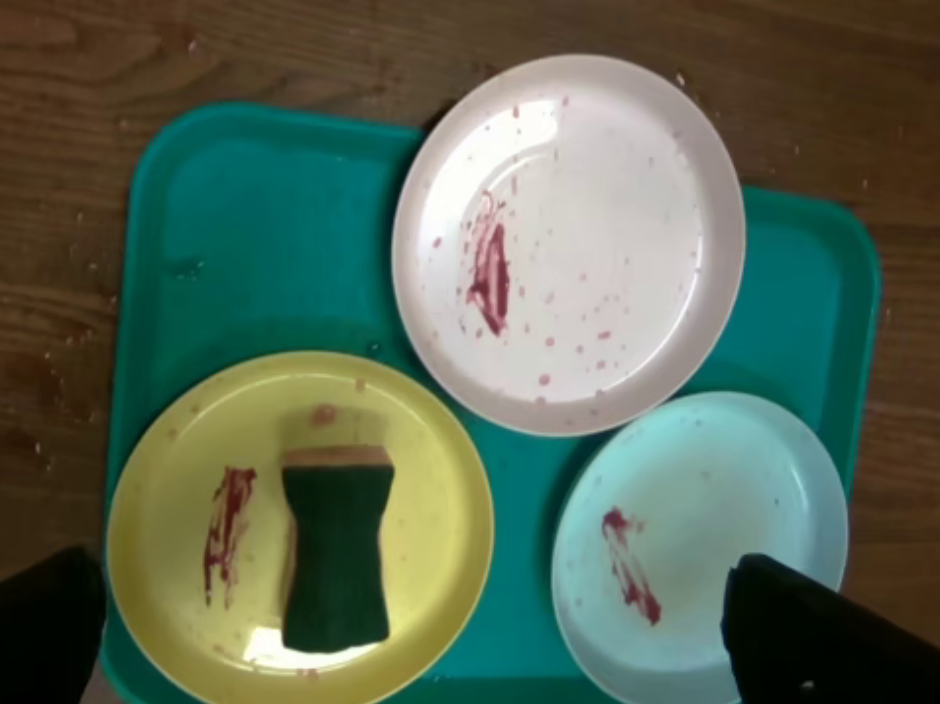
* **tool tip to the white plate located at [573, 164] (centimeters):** 27.4
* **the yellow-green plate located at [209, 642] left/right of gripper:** left
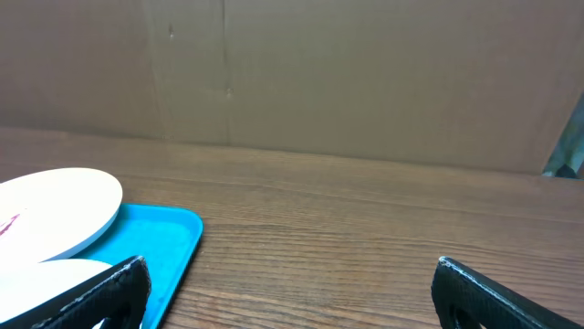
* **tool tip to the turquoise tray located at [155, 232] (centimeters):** 33.4
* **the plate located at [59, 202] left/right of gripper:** left
